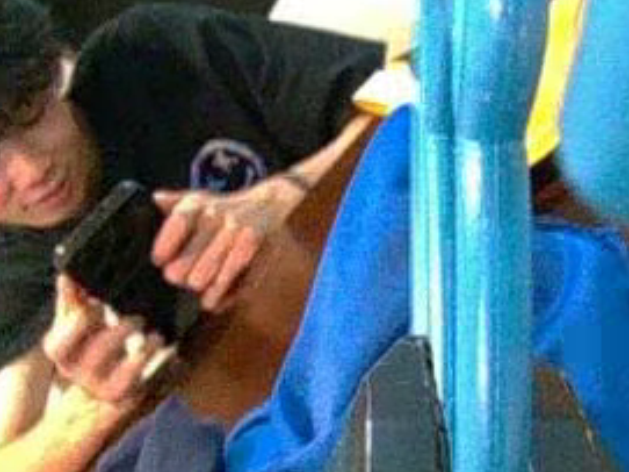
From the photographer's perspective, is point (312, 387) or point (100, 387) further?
point (100, 387)

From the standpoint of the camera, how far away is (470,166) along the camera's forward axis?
0.07m

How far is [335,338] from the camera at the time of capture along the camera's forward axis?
0.27 metres

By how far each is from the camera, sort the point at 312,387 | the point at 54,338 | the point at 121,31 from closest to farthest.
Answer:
the point at 312,387 → the point at 54,338 → the point at 121,31

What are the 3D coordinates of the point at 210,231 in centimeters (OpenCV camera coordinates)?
(-7.3, -0.4, 67.3)

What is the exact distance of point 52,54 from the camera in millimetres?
864

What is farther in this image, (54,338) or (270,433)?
(54,338)

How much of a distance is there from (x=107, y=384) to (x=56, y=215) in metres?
0.27

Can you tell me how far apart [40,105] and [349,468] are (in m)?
0.82

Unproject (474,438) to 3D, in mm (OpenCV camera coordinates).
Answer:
(12, 15, 71)

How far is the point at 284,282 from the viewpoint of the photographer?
23.26 inches

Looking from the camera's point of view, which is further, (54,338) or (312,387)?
(54,338)

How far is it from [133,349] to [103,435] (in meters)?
0.13

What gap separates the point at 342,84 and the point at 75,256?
382 mm

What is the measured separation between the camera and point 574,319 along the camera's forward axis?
0.22m

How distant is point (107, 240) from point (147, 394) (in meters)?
0.16

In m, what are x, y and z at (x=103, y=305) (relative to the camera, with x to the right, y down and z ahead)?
(-0.149, 0.049, 0.676)

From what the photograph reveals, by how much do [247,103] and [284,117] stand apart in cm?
4.1

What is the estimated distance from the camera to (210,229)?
0.67 m

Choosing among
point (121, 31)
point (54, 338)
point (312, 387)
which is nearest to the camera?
point (312, 387)

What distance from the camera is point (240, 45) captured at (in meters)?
0.94

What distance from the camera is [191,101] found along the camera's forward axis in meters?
0.95

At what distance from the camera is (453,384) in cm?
7.3
